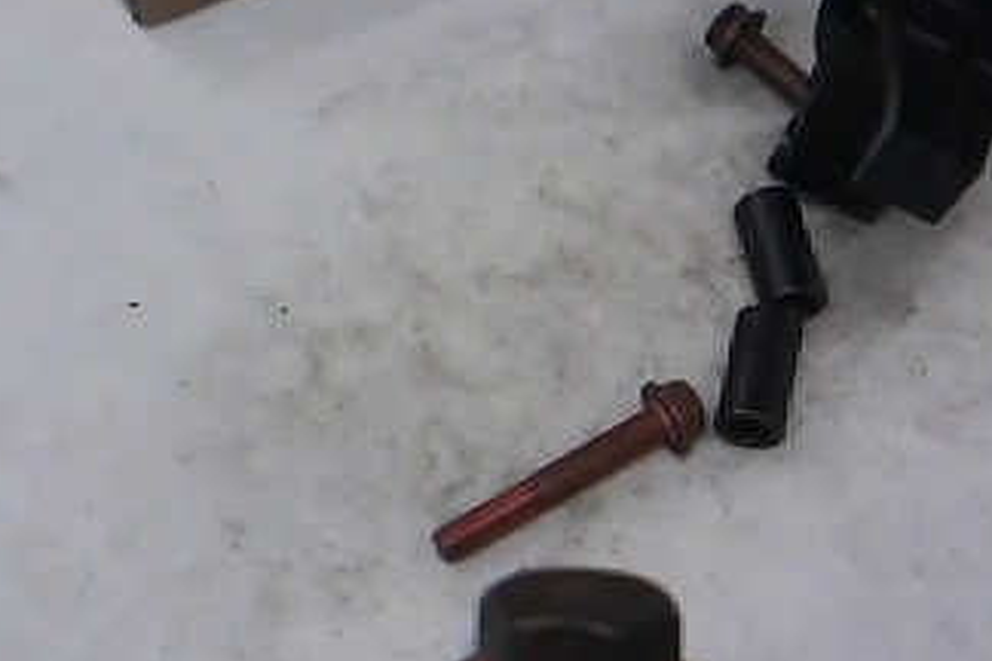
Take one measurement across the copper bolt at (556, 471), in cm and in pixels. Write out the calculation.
Actual span ≈ 7.2 cm
Opposite edges: (440, 527), (703, 402)
Span in the image = √((703 - 440)² + (527 - 402)²) = 291 px
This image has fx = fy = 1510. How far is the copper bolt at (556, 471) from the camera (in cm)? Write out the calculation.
Distance from the camera = focal length · actual span / span in the image = 1510 · 7.2 / 291 = 37.4 cm
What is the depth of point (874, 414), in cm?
39.3
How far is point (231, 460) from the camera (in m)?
0.37
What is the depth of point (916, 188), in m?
0.35
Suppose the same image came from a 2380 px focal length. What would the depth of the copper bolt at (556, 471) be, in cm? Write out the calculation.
Distance from the camera = focal length · actual span / span in the image = 2380 · 7.2 / 291 = 58.9 cm
